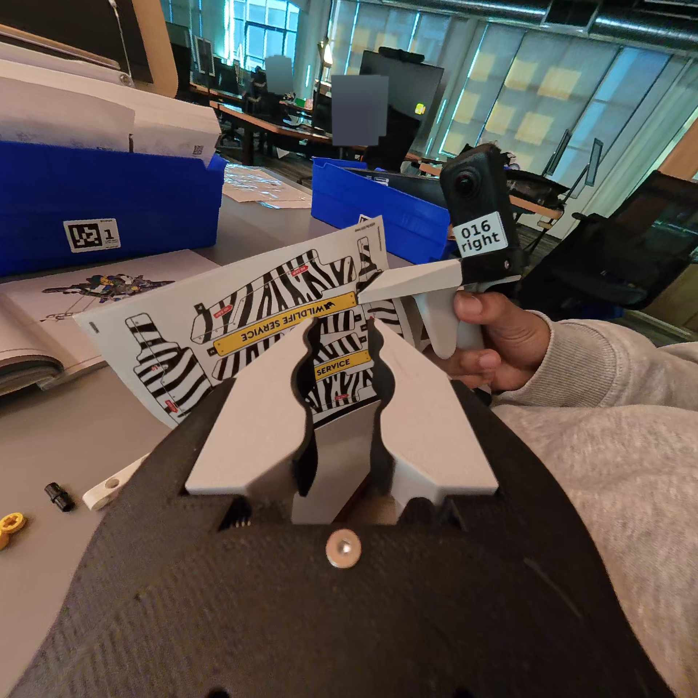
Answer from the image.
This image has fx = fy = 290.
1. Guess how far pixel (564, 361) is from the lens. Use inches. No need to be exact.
9 in.
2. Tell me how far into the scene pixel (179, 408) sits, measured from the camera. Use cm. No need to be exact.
14 cm.
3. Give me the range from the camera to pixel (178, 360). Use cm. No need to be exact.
14 cm.
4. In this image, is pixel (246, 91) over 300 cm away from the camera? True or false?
False.
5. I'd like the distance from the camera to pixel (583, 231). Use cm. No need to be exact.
192 cm.
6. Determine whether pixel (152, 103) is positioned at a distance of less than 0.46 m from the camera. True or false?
True.
